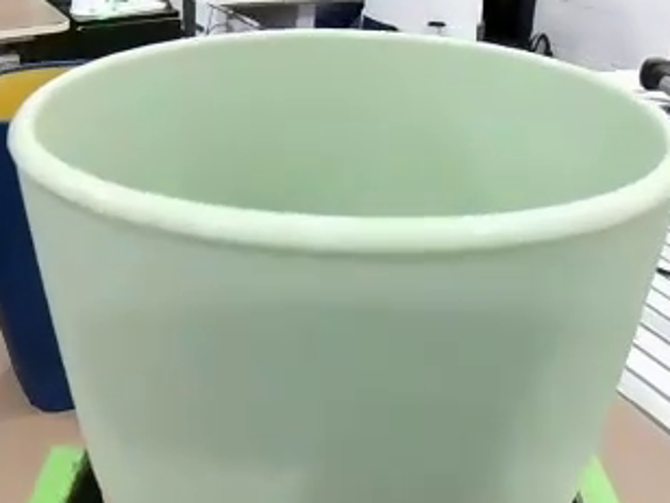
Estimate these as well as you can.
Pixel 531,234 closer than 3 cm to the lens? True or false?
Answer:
false
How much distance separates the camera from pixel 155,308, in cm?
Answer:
7.0 cm
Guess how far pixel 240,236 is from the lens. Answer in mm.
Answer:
64 mm
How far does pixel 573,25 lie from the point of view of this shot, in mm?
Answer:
3054 mm
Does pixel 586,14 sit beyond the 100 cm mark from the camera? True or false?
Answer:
true
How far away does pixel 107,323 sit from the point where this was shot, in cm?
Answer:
7.4 cm
